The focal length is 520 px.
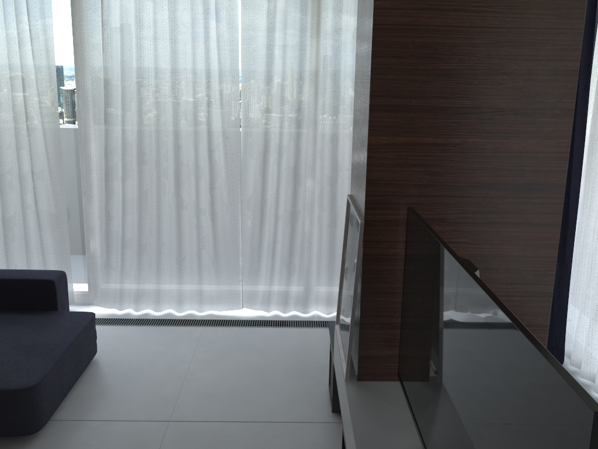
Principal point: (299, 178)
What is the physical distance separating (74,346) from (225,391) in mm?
887

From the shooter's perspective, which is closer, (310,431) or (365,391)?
(365,391)

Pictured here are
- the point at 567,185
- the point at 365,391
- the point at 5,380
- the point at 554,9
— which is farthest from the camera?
the point at 567,185

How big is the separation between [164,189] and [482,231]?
7.88 ft

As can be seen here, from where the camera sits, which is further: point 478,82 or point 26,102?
point 26,102

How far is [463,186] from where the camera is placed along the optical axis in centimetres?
204

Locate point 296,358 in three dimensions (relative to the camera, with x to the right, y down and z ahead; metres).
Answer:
(-0.02, 1.15, 3.32)

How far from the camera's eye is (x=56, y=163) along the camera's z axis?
375 centimetres

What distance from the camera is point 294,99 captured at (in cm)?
364

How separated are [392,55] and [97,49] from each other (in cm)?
243

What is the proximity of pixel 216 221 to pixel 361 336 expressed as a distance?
1857 millimetres

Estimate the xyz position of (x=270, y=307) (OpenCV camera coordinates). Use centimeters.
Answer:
(-22, 97, 391)

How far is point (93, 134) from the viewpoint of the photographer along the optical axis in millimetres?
3662

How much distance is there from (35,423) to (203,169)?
186cm

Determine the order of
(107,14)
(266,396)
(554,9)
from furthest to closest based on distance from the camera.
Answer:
(107,14) → (266,396) → (554,9)

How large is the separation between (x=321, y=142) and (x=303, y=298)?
118cm

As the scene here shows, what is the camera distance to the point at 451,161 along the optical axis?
2018mm

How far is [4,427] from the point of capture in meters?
2.48

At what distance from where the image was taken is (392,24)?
75.5 inches

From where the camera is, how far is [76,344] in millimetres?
2941

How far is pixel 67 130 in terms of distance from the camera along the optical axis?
3.81 meters

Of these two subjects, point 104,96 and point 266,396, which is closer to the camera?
point 266,396

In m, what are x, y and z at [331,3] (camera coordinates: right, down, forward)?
(0.22, -1.19, 3.52)
